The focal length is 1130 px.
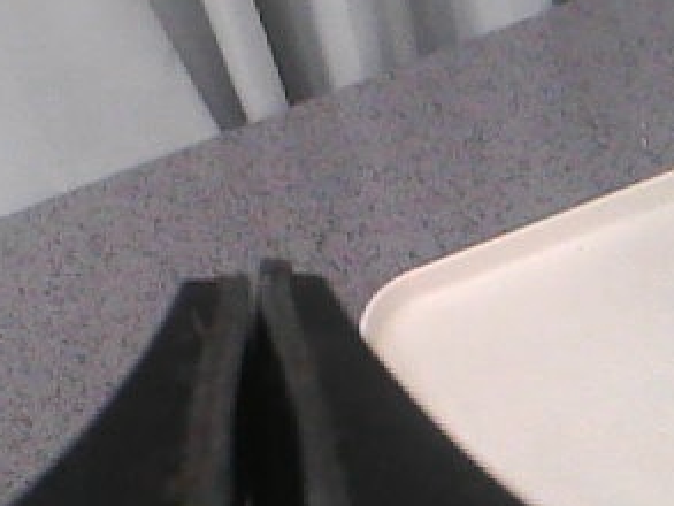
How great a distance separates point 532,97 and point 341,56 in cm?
12.4

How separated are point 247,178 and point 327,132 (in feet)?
0.175

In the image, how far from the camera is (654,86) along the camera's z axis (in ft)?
1.900

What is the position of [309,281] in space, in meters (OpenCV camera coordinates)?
(-0.003, 0.003, 0.118)

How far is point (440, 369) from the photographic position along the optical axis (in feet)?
1.504

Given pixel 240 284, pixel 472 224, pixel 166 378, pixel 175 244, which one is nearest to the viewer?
pixel 166 378

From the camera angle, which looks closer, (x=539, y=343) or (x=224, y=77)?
(x=539, y=343)

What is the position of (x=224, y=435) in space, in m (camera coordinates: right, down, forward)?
(-0.009, 0.014, 0.090)

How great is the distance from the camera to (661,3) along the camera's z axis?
63.9 cm

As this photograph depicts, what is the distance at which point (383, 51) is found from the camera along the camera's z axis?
2.226ft

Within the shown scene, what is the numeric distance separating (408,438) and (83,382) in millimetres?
433

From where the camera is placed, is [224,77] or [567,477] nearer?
[567,477]

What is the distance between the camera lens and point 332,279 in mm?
518

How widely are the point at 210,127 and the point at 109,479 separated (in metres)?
0.576

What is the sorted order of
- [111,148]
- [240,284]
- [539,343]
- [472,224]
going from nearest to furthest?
[240,284]
[539,343]
[472,224]
[111,148]

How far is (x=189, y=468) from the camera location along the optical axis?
0.082 metres

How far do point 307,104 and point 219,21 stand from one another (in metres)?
0.070

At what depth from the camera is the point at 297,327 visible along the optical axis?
0.106 meters

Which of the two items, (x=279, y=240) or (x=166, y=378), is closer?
(x=166, y=378)

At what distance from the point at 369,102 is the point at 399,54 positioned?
0.077m

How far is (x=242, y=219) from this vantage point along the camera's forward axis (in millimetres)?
569

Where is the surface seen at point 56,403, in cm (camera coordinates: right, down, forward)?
(-12.2, 6.5, 49.6)

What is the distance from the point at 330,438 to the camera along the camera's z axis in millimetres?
87
